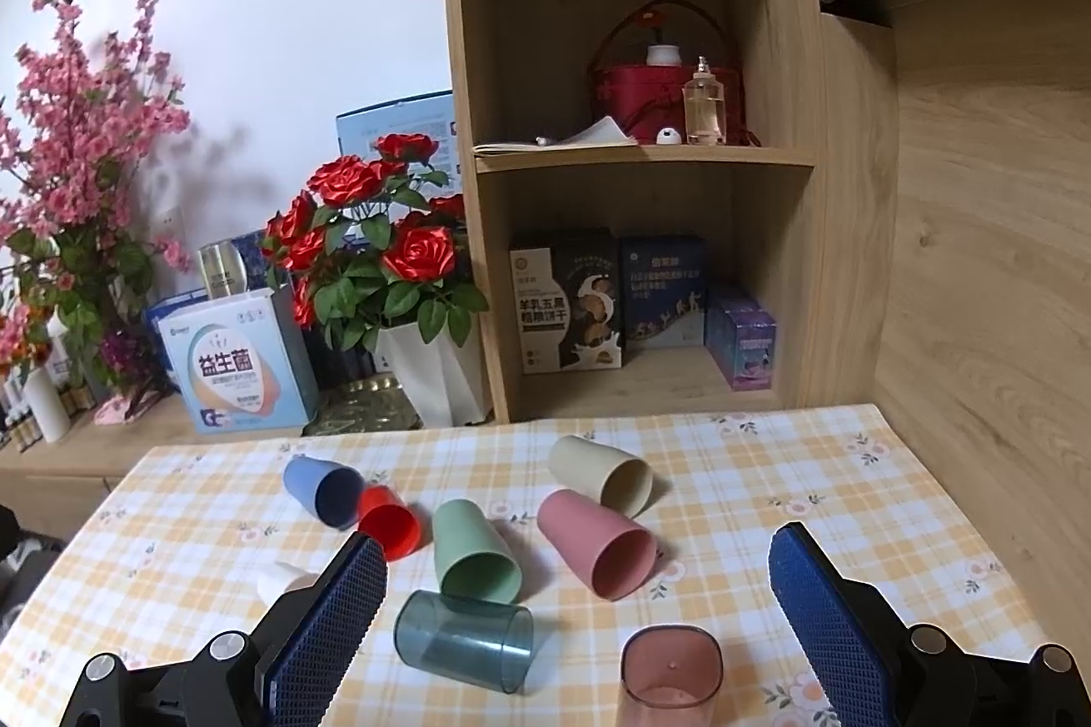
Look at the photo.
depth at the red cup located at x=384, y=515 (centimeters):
49
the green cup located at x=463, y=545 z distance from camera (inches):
16
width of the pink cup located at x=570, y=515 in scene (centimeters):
6
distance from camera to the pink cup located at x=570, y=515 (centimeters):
45
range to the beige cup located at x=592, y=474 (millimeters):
497
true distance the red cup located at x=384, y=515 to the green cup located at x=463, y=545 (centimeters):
13
